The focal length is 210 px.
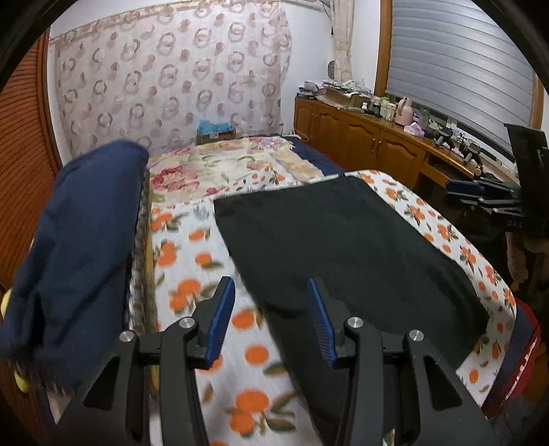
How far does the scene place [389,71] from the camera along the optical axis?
130.3 cm

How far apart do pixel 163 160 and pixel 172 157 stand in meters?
0.060

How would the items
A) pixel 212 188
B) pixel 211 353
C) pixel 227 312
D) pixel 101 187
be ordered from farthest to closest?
pixel 212 188 → pixel 101 187 → pixel 227 312 → pixel 211 353

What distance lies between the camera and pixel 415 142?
1.009 m

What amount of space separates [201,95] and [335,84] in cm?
117.7

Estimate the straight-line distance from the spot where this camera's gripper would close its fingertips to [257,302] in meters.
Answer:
0.085

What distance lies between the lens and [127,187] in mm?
176

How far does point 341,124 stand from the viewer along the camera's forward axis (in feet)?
5.099

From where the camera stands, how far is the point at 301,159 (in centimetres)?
114.5

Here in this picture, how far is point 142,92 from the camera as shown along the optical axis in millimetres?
1272

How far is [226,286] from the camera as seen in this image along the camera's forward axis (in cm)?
10.9

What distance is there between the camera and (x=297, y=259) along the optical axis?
235 millimetres

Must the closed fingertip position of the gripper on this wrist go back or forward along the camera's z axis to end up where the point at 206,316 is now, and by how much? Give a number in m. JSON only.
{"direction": "back", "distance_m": 0.046}

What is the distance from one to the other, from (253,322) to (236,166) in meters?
0.970

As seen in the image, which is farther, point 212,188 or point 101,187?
point 212,188

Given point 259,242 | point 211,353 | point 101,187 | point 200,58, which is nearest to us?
point 211,353

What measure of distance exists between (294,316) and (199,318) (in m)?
0.119

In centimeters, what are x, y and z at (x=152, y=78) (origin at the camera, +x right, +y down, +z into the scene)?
(-103.0, -127.9, 124.3)

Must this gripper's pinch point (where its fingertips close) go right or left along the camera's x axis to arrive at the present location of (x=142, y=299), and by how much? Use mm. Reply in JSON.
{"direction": "left", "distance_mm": 113}

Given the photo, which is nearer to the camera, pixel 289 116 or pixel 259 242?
pixel 259 242

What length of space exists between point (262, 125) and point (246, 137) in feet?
0.661

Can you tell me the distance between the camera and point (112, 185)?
0.521 feet

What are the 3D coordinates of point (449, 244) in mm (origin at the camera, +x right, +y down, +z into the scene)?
(313, 28, 277)

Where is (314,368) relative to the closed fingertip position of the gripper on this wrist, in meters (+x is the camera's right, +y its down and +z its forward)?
(0.035, 0.083, 0.016)

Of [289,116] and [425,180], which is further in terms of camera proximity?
[289,116]

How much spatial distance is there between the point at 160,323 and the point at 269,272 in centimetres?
12.7

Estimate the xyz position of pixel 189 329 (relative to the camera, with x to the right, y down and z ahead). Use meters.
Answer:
(-0.033, 0.040, 0.073)
